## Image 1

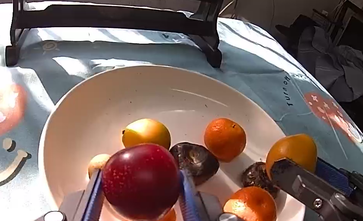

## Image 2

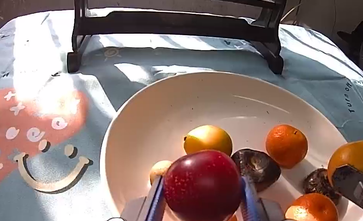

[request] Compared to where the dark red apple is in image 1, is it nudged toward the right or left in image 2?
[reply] right
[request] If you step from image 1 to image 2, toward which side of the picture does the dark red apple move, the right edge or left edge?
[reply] right edge
